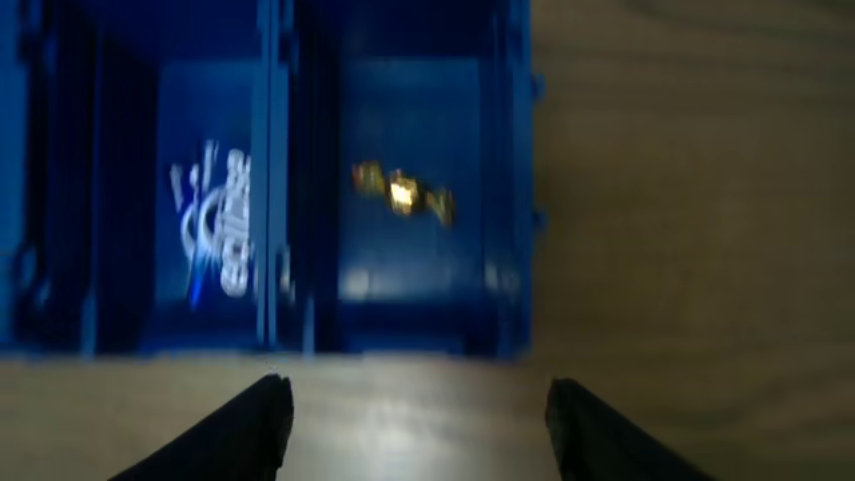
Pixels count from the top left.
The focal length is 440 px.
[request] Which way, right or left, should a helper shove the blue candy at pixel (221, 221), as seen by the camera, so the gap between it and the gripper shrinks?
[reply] right
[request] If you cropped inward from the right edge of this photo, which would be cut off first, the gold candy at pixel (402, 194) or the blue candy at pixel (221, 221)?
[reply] the gold candy
